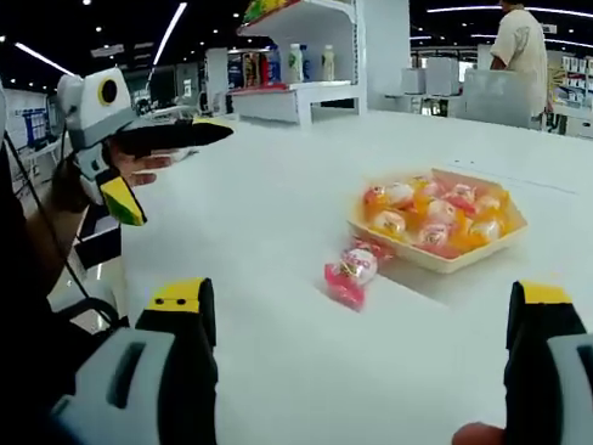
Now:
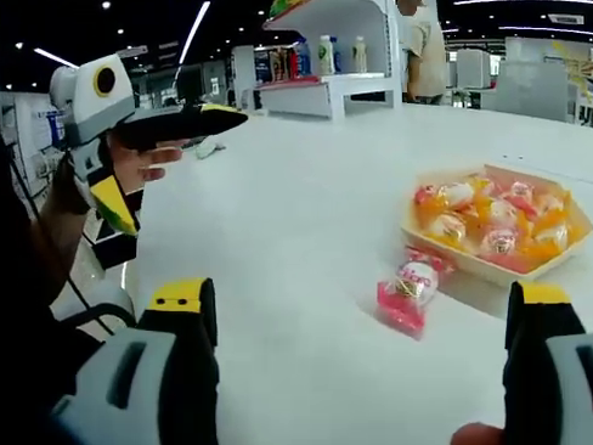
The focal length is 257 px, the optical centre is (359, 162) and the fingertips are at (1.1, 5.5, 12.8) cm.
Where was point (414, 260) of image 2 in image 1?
[357, 247]
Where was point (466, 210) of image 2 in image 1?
[409, 208]
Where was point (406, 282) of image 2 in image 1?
[348, 264]
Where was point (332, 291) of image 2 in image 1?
[289, 273]
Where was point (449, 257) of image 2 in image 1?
[387, 246]
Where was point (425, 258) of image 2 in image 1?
[367, 246]
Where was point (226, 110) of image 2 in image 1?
[213, 123]
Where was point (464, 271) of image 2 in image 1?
[402, 258]
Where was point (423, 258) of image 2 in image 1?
[365, 246]
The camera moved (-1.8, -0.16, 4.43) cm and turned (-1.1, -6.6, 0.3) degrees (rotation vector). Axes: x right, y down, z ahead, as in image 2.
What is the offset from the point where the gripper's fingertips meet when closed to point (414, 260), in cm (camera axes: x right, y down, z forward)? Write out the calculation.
Same point in image 1: (357, 247)
Lens distortion: too large to triangulate
Estimated depth: about 18.9 cm
Right of the camera: about 4.4 cm
Down from the camera: about 7.8 cm
From the fingertips = (right, down, depth) - fingertips = (4.4, 7.8, 18.9) - (1.1, 5.5, 12.8) = (3.3, 2.3, 6.1) cm
Between the fingers? no
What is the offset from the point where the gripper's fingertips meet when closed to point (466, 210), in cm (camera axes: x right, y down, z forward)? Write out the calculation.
Same point in image 1: (409, 208)
Lens distortion: too large to triangulate
Estimated depth: about 23.8 cm
Right of the camera: about 10.7 cm
Down from the camera: about 4.9 cm
From the fingertips = (right, down, depth) - fingertips = (10.7, 4.9, 23.8) - (1.1, 5.5, 12.8) = (9.6, -0.6, 11.0) cm
Between the fingers? no
